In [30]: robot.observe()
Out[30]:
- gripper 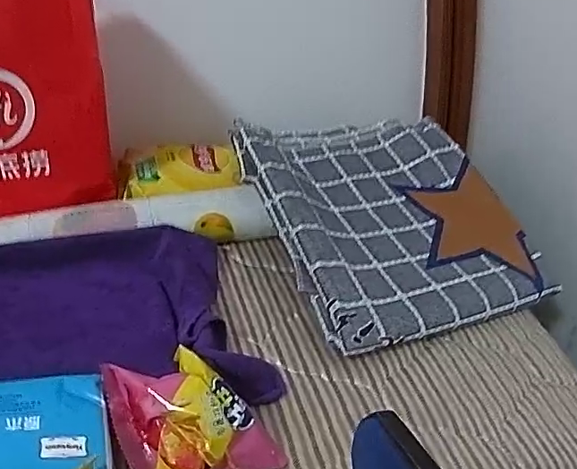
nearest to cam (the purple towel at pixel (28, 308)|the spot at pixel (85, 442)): The spot at pixel (85, 442).
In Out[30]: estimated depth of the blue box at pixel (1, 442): 263 millimeters.
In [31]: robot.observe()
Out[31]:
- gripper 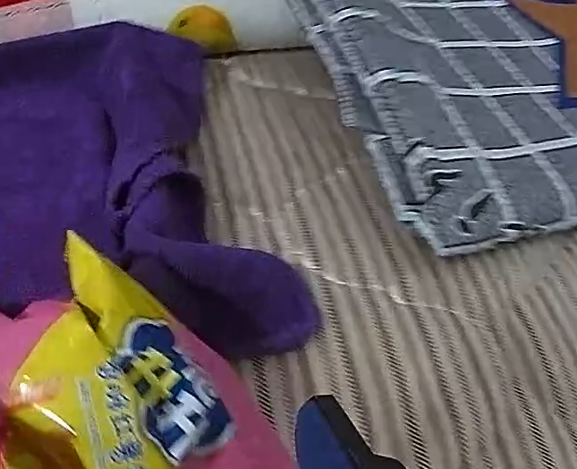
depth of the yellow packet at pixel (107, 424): 107 millimeters.
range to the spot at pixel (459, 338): 203 millimeters.
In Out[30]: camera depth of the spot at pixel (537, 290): 508 millimeters.
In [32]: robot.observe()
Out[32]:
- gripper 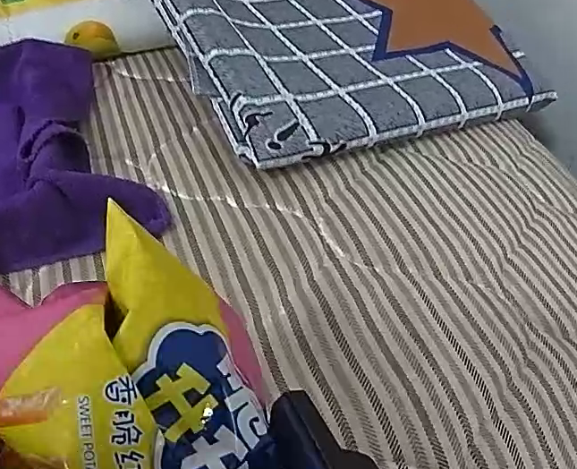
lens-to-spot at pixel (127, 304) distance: 97 millimeters.
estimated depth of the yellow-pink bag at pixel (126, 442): 82 millimeters.
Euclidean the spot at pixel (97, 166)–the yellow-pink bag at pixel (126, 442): 260 millimeters.
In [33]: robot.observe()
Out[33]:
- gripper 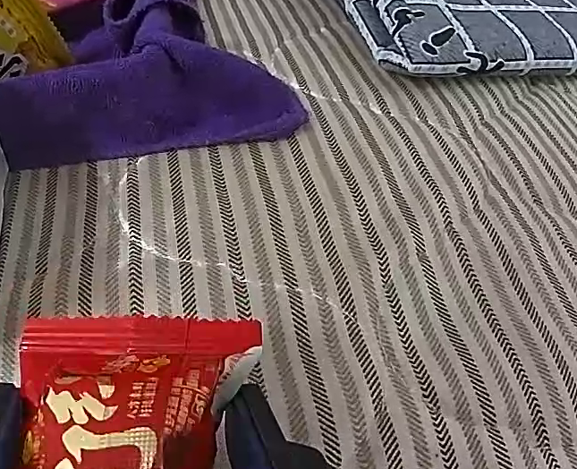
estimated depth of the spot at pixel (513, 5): 274 millimeters.
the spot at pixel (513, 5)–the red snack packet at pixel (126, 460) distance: 296 millimeters.
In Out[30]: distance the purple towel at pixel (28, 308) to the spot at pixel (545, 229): 585 millimeters.
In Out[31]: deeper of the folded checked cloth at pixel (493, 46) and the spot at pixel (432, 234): The folded checked cloth at pixel (493, 46).
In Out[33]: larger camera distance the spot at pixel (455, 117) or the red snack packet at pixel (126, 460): The spot at pixel (455, 117).
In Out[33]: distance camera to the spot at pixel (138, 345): 110 millimeters.
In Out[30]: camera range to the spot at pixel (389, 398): 407 millimeters.
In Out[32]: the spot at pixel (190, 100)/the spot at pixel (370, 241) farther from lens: The spot at pixel (190, 100).
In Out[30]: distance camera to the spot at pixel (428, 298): 472 millimeters.
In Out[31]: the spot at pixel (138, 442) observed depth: 110 millimeters.
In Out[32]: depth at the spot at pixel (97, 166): 314 millimeters.
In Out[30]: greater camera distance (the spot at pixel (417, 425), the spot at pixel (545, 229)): The spot at pixel (545, 229).
